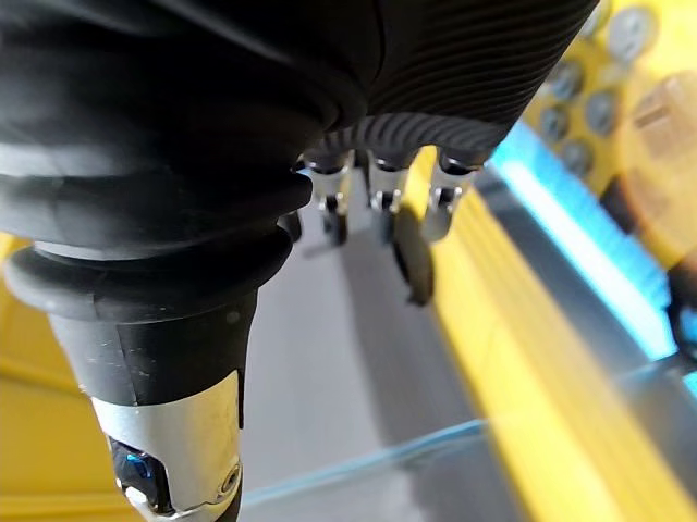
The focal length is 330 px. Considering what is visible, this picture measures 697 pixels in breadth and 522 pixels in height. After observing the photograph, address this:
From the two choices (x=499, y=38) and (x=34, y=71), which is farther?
(x=499, y=38)

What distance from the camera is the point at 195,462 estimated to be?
0.085 meters

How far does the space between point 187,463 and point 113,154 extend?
7.6cm

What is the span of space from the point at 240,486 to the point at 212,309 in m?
0.081

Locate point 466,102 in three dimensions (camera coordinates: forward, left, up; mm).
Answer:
(75, -29, 40)

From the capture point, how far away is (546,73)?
76mm

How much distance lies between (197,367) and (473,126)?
0.088 m

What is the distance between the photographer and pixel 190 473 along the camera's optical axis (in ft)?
0.279

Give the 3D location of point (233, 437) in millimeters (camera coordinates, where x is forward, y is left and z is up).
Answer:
(92, 30, -45)

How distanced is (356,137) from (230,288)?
0.052 meters

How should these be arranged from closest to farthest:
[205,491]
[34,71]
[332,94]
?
1. [34,71]
2. [332,94]
3. [205,491]

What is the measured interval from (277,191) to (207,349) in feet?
0.117

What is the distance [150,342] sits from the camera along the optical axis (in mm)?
62

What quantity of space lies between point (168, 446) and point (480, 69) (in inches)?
4.27

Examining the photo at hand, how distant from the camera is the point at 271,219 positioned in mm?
63

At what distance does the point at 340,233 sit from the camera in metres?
0.170

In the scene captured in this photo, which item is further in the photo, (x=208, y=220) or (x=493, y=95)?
(x=493, y=95)

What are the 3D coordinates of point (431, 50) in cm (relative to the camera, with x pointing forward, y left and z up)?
(6.0, -1.7, 4.1)

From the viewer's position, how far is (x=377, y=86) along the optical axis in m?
0.065

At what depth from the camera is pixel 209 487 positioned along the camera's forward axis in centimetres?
9.0

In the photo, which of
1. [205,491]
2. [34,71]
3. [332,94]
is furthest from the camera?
[205,491]

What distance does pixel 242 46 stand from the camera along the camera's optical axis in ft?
0.141
